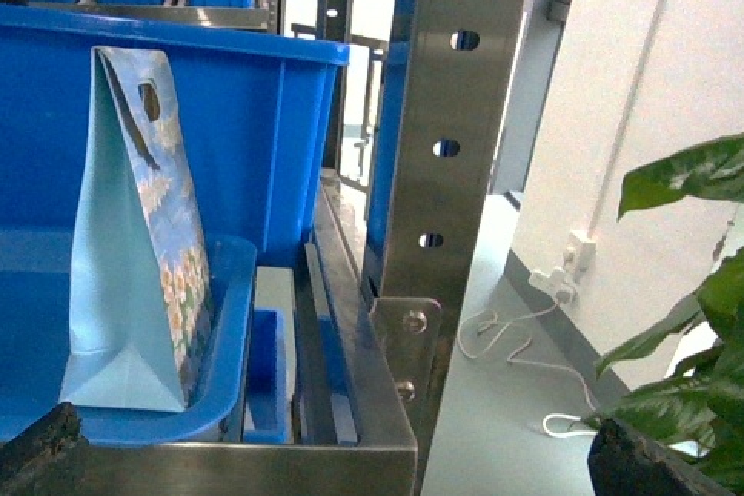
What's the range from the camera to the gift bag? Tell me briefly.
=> Looks like 26.4 cm.
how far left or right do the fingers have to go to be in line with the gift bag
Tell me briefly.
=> For the gift bag: 7.2 cm left.
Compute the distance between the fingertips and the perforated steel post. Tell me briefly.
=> roughly 22.8 cm
